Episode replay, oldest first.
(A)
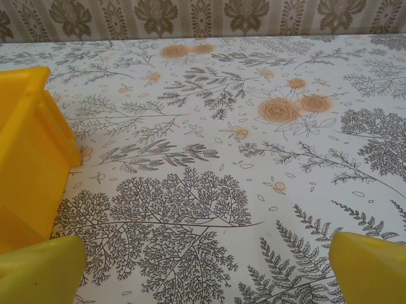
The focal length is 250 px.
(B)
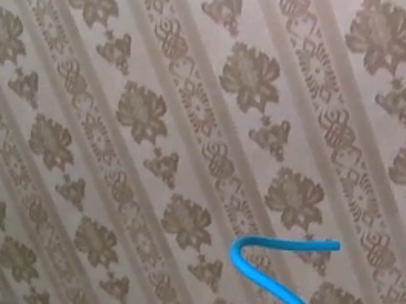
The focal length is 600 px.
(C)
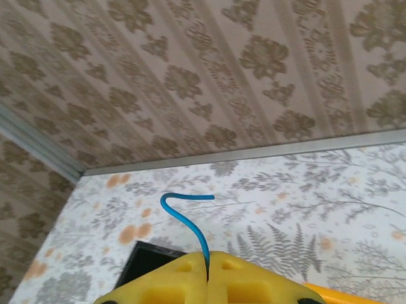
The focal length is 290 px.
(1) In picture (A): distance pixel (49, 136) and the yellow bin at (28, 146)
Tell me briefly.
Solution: approx 1.1 in
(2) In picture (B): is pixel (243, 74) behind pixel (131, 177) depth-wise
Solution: no
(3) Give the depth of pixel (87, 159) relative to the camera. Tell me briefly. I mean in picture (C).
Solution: Approximately 31.5 in.
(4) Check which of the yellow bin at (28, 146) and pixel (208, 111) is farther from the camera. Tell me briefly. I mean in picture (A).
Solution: Looks like pixel (208, 111).
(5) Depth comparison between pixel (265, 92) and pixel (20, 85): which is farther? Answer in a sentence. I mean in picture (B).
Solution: Pixel (20, 85) is further away.
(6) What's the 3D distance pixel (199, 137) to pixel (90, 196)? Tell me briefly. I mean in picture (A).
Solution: Looks like 4.2 in.
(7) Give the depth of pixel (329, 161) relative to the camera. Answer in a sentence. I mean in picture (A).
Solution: Its depth is about 8.2 in.
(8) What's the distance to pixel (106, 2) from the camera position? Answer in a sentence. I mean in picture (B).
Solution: It's about 26.1 in away.
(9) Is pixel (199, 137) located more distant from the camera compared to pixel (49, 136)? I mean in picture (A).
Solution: yes
